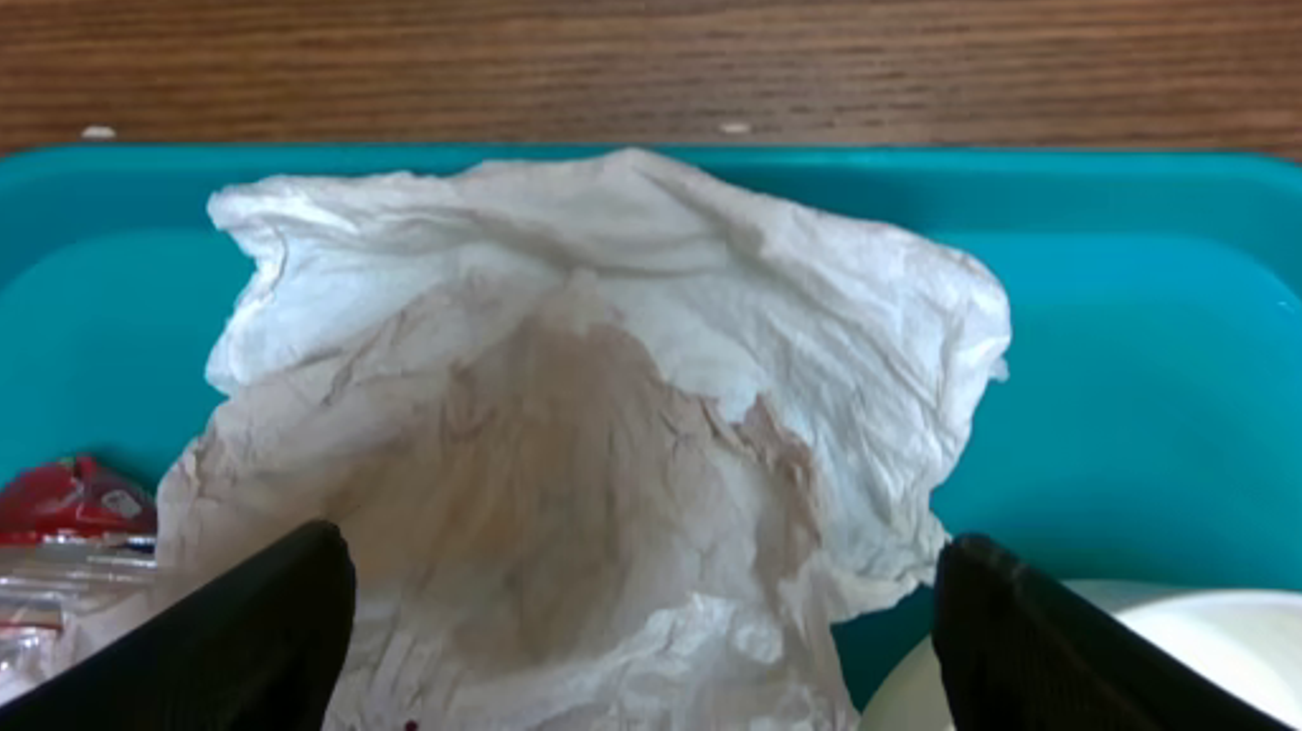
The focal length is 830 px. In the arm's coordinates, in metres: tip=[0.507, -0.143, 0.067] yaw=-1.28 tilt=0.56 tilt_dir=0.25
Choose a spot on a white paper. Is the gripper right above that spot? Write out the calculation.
White paper: pixel (607, 376)
Where the gripper would land: (635, 515)
Offset right in the image ≈ -0.005 m
Offset up in the image ≈ 0.021 m
Image right, in the arm's axes = (cos(yaw), sin(yaw)) = (cos(-1.28), sin(-1.28)) = (0.287, -0.958)
Image up, in the arm's axes = (-sin(yaw), cos(yaw)) = (0.958, 0.287)
Move = offset right · image right + offset up · image up = -0.005 · (0.287, -0.958) + 0.021 · (0.958, 0.287) = (0.019, 0.011) m
Target = tip + move = (0.507, -0.143) + (0.019, 0.011) = (0.526, -0.132) m
Length of the move = √(0.019² + 0.011²) = 0.022 m
Lined up (within 0.02 m)? 0.022 ≥ 0.02, so no
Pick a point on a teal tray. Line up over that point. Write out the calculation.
Teal tray: pixel (1216, 435)
Where the gripper would land: (635, 515)
Offset right in the image ≈ 0.115 m
Offset up in the image ≈ 0.011 m
Image right, in the arm's axes = (cos(yaw), sin(yaw)) = (cos(-1.28), sin(-1.28)) = (0.287, -0.958)
Image up, in the arm's axes = (-sin(yaw), cos(yaw)) = (0.958, 0.287)
Move = offset right · image right + offset up · image up = 0.115 · (0.287, -0.958) + 0.011 · (0.958, 0.287) = (0.044, -0.107) m
Target = tip + move = (0.507, -0.143) + (0.044, -0.107) = (0.551, -0.250) m
Length of the move = √(0.044² + (-0.107)²) = 0.116 m
Lined up to begin with (within 0.02 m)? 0.116 ≥ 0.02, so no
